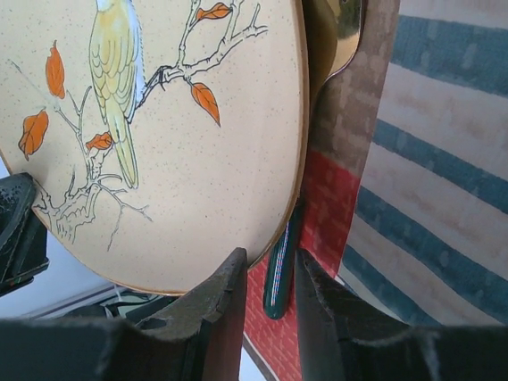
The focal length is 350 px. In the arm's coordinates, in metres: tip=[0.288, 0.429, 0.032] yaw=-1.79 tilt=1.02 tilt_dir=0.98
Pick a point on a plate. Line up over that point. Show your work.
Plate: at (153, 116)
Going straight down, the gripper lands at: (269, 253)
Offset right in the picture ~ -0.078 m
Offset up in the picture ~ 0.042 m
Picture right, in the arm's axes = (cos(yaw), sin(yaw)) = (cos(-1.79), sin(-1.79)) = (-0.217, -0.976)
Picture up, in the arm's axes = (-sin(yaw), cos(yaw)) = (0.976, -0.217)
Move = offset right * picture right + offset up * picture up = -0.078 * (-0.217, -0.976) + 0.042 * (0.976, -0.217) = (0.058, 0.067) m
Goal = tip + move = (0.288, 0.429) + (0.058, 0.067) = (0.346, 0.496) m
Length of the move = sqrt(0.058**2 + 0.067**2) = 0.089 m
Lined up before the move (within 0.02 m)? 0.089 >= 0.02, so no
